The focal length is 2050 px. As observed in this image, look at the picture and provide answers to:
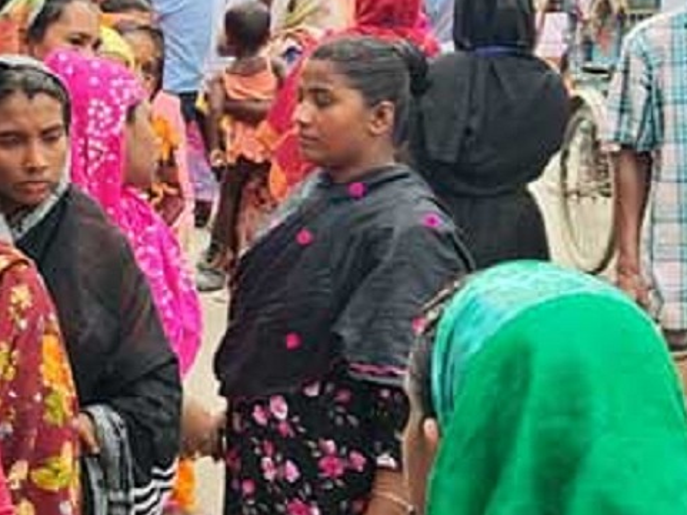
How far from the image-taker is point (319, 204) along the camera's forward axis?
403cm

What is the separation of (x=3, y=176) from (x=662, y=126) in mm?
2206

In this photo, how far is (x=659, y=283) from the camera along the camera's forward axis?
17.7 ft

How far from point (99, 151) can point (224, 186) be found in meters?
3.56

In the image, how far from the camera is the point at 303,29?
29.2ft

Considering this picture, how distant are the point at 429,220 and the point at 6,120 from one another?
82 centimetres

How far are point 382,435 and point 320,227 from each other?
419 mm

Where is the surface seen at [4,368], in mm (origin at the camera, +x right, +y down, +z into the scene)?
(-520, 172, 3121)

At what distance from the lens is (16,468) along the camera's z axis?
3111mm

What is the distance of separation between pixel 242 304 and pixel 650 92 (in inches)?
66.1

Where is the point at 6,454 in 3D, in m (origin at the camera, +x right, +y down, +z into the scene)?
(-0.52, 0.30, 3.10)

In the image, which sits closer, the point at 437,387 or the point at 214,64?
the point at 437,387

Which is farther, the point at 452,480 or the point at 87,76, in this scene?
the point at 87,76

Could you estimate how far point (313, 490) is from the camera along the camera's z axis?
13.0 feet

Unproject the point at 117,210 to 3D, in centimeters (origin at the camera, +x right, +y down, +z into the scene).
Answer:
(-49, -10, 443)

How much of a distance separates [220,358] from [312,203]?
0.36 m

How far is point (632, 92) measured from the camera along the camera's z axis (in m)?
5.37

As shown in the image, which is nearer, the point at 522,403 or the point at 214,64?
the point at 522,403

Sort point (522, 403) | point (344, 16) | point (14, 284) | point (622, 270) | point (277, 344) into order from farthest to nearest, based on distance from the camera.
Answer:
point (344, 16) → point (622, 270) → point (277, 344) → point (14, 284) → point (522, 403)

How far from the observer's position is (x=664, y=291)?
540 cm

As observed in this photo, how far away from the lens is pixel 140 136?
4585 mm

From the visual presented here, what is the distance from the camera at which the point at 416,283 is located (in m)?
3.78

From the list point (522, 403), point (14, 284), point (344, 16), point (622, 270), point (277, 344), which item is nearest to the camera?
point (522, 403)
